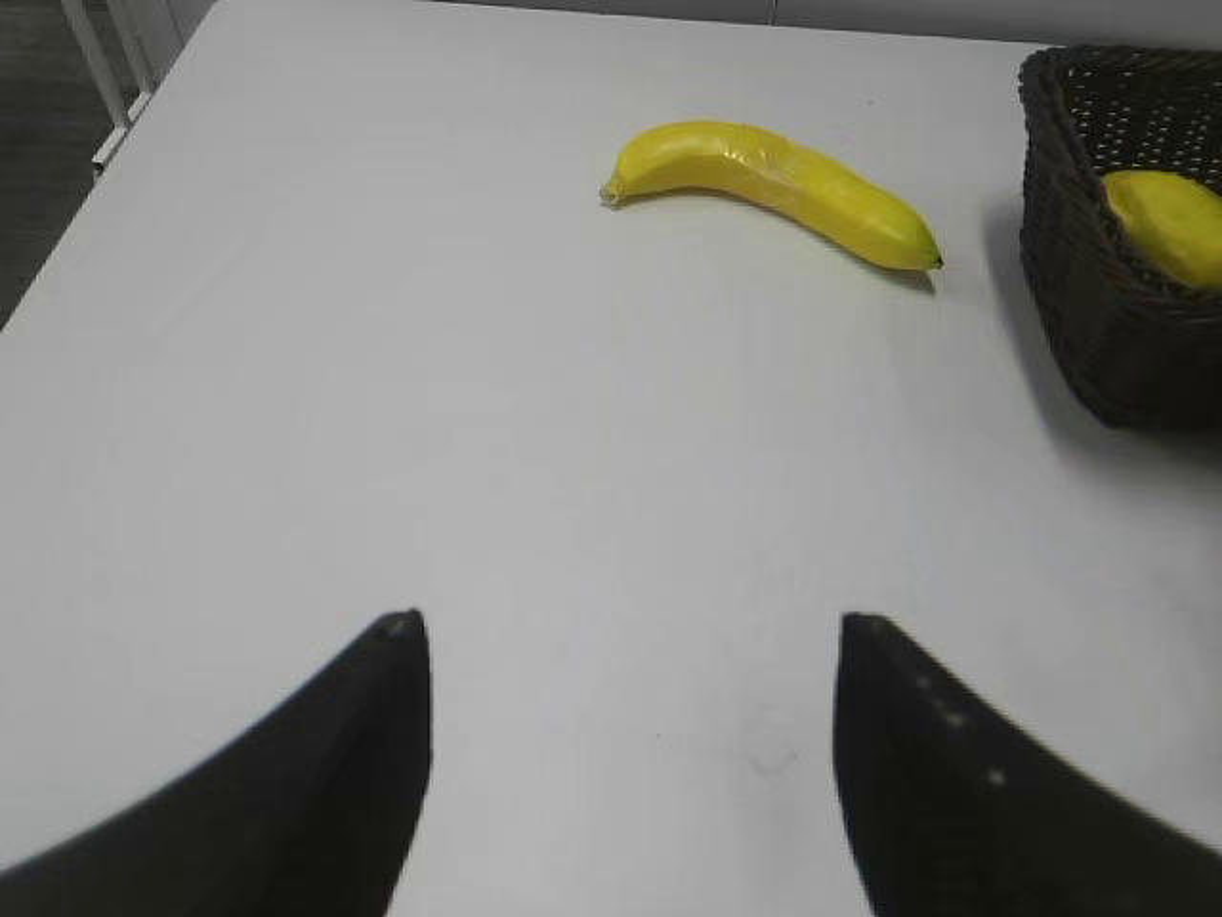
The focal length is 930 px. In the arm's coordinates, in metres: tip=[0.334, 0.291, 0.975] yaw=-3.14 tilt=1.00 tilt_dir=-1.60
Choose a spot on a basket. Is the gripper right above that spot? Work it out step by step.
Basket: at (1135, 335)
Going straight down, the gripper lands: below the picture
Error right in the picture ≈ 0.207 m
Error up in the picture ≈ 0.209 m
Picture right, in the arm's axes = (cos(yaw), sin(yaw)) = (cos(-3.14), sin(-3.14)) = (-1.000, -0.002)
Picture up, in the arm's axes = (-sin(yaw), cos(yaw)) = (0.002, -1.000)
Move = error right * picture right + error up * picture up = 0.207 * (-1.000, -0.002) + 0.209 * (0.002, -1.000) = (-0.207, -0.209) m
New position = tip + move = (0.334, 0.291) + (-0.207, -0.209) = (0.127, 0.082) m
Length of the move = sqrt((-0.207)^2 + (-0.209)^2) = 0.294 m
Lined up (within 0.02 m)? 0.294 >= 0.02, so no
